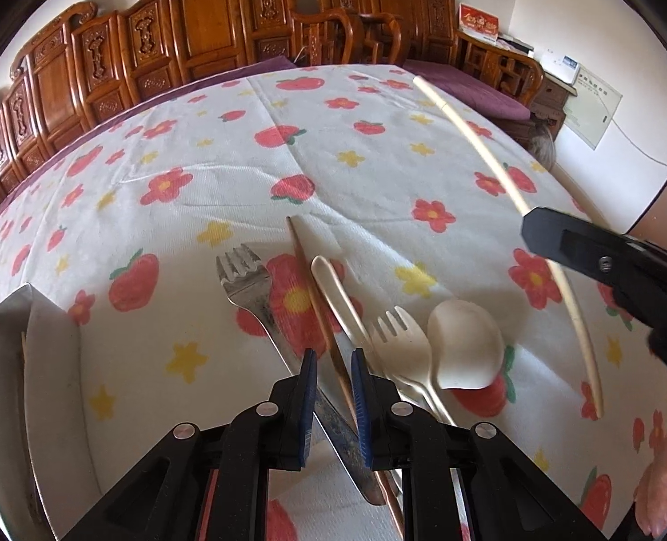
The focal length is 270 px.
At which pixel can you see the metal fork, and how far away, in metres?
(246, 282), 0.145 metres

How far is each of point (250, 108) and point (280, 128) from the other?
0.283 ft

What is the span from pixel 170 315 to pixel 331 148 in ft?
0.663

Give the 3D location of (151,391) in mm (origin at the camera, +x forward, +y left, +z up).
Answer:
(120, 106, -68)

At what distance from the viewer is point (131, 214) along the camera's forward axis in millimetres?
197

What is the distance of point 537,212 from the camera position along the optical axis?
0.082m

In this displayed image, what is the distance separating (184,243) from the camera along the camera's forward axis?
178 mm

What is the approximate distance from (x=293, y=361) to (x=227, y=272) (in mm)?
63

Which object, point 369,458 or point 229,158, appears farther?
point 229,158

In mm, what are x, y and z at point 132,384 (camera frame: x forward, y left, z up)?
(121, 122, -66)

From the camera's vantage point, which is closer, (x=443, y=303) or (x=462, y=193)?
(x=443, y=303)

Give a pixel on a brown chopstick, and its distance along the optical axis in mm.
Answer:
(317,307), 154 mm

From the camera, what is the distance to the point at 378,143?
0.835 ft

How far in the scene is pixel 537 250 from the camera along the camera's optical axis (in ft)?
0.278

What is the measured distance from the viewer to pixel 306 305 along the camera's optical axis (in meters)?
0.155

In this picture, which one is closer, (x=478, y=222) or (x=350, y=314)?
(x=350, y=314)

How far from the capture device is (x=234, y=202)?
0.201 meters

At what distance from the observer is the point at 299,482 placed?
0.101 meters

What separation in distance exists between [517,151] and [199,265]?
397mm
